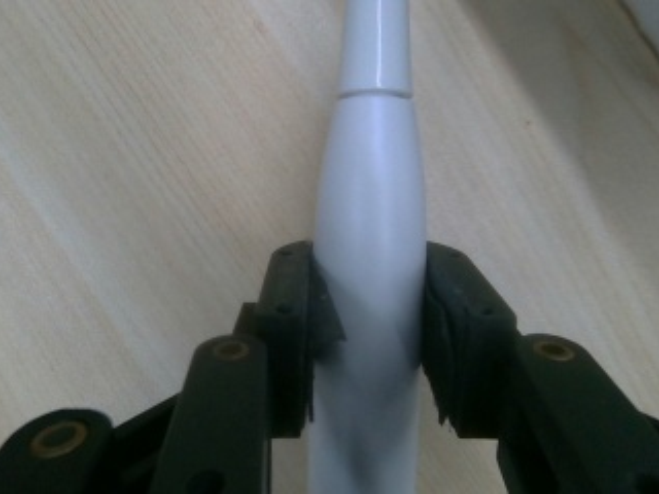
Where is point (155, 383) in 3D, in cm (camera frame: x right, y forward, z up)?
(-4.9, 12.6, -3.9)

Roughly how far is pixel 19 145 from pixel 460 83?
12.4cm

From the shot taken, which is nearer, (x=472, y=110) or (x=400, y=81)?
(x=400, y=81)

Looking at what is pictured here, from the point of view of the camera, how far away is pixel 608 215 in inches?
5.02

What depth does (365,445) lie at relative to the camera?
90 mm

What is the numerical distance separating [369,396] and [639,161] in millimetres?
104

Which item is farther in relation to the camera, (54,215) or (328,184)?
(54,215)

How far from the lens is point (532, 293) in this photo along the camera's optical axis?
5.03 inches

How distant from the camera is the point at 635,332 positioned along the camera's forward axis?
129mm

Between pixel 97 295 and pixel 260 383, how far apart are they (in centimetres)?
8.4

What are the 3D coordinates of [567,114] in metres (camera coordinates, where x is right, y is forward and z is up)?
(0.067, 0.126, 0.037)

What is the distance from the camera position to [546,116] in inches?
4.96

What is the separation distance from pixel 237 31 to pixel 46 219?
0.075 metres

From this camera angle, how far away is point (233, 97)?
12.3cm

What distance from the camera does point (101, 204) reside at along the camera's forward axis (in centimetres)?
12.3

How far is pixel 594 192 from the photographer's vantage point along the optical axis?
0.127 m

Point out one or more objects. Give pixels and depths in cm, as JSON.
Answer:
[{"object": "electric toothbrush", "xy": [371, 217], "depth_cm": 8.5}]
